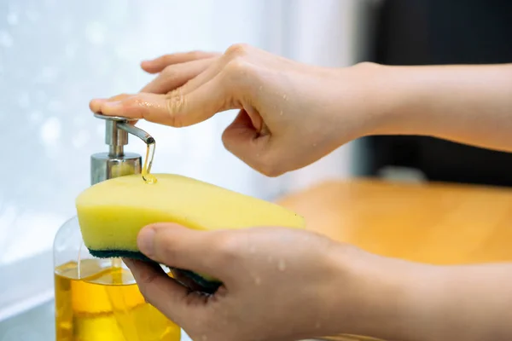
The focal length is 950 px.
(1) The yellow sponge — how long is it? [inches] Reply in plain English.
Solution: around 4.7 inches
